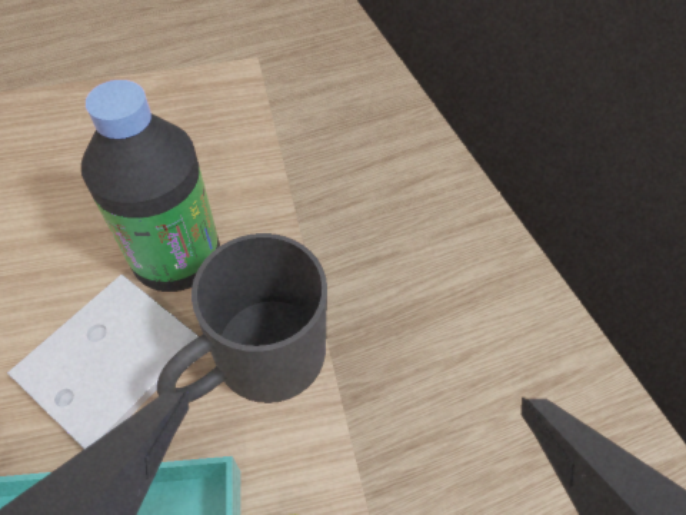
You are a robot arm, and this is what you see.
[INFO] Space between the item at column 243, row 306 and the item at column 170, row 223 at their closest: 3.6 cm
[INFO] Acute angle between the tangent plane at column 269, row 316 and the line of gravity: 90°
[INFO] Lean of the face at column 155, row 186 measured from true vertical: 34°
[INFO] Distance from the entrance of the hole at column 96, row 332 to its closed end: 0.5 cm
